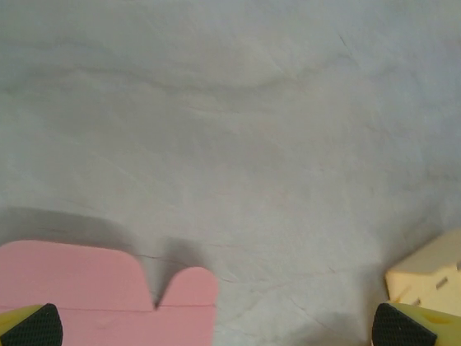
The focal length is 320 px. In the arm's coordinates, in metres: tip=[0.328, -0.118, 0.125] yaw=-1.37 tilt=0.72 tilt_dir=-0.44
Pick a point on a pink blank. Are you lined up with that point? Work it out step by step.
Pink blank: pixel (95, 305)
Where the gripper would land if lowered straight down: (138, 280)
Gap right in the image ≈ -0.020 m
Gap up in the image ≈ -0.013 m
Image right, in the arm's axes = (cos(yaw), sin(yaw)) = (cos(-1.37), sin(-1.37)) = (0.199, -0.980)
Image up, in the arm's axes = (-sin(yaw), cos(yaw)) = (0.980, 0.199)
Move = gap right * image right + gap up * image up = -0.020 * (0.199, -0.980) + (-0.013) * (0.980, 0.199) = (-0.017, 0.017) m
Target = tip + move = (0.328, -0.118) + (-0.017, 0.017) = (0.311, -0.101) m
Distance to move = sqrt((-0.017)^2 + 0.017^2) = 0.024 m
Lined up (within 0.02 m)? 0.024 >= 0.02, so no
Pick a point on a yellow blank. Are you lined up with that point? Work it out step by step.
Yellow blank: pixel (440, 264)
Where the gripper would land if lowered straight down: (138, 280)
Gap right in the image ≈ 0.242 m
Gap up in the image ≈ -0.003 m
Image right, in the arm's axes = (cos(yaw), sin(yaw)) = (cos(-1.37), sin(-1.37)) = (0.199, -0.980)
Image up, in the arm's axes = (-sin(yaw), cos(yaw)) = (0.980, 0.199)
Move = gap right * image right + gap up * image up = 0.242 * (0.199, -0.980) + (-0.003) * (0.980, 0.199) = (0.045, -0.238) m
Target = tip + move = (0.328, -0.118) + (0.045, -0.238) = (0.373, -0.356) m
Distance to move = sqrt(0.045^2 + (-0.238)^2) = 0.242 m
Lined up (within 0.02 m)? 0.242 >= 0.02, so no
